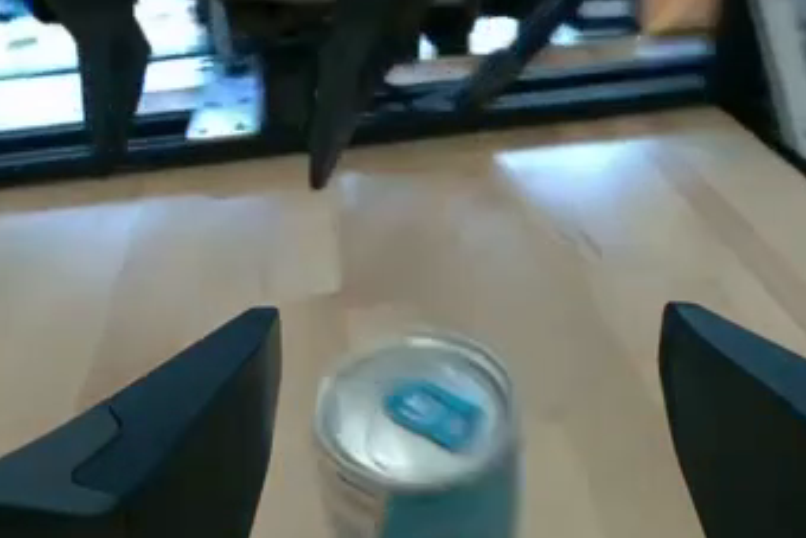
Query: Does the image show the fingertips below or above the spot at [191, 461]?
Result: above
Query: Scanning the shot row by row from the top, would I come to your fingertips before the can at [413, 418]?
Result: yes
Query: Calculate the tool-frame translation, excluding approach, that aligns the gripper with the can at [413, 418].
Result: left by 0.002m; down by 0.061m
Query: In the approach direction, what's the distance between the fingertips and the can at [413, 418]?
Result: around 0.066m
